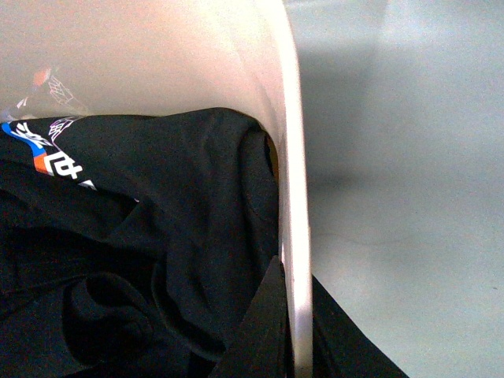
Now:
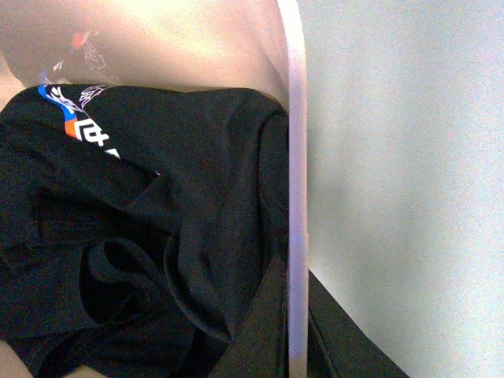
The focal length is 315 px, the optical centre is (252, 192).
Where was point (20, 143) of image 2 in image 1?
out of view
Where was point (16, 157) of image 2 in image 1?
out of view
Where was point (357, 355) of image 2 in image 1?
on the gripper
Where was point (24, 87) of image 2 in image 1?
out of view
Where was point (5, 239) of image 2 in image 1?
out of view
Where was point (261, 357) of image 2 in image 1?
on the gripper
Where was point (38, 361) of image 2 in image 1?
out of view
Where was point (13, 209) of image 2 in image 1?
out of view
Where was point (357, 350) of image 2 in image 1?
on the gripper
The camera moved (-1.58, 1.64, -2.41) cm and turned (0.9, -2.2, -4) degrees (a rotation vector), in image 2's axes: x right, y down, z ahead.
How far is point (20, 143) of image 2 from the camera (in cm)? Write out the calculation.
In image 1: out of view, so can't triangulate
Depth ≈ 24.2 cm
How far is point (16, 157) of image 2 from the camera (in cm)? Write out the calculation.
In image 1: out of view, so can't triangulate
Depth ≈ 24.2 cm
